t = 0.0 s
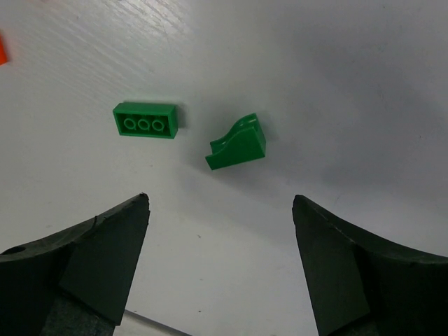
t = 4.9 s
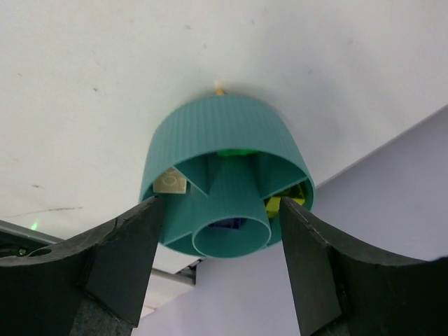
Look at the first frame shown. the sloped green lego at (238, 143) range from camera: 14.3 centimetres
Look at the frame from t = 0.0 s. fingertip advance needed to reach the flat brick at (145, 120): 3.0 centimetres
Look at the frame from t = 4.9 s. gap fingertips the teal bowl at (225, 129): 6.8 centimetres
